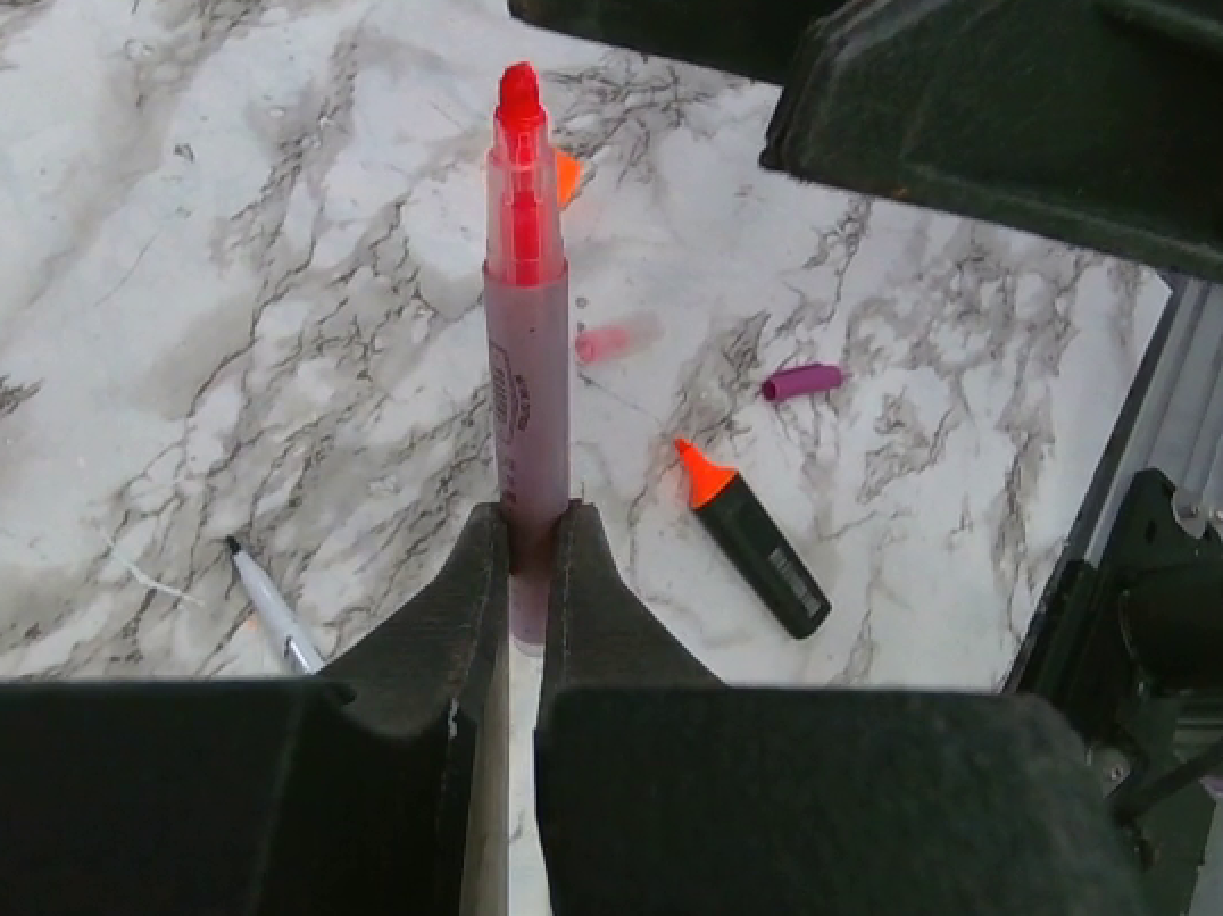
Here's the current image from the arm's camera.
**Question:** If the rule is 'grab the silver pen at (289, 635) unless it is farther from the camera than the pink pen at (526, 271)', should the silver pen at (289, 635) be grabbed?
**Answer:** no

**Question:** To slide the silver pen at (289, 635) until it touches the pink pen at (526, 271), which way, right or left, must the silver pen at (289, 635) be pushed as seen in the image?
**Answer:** right

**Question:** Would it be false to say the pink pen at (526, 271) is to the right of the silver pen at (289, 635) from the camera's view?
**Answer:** no

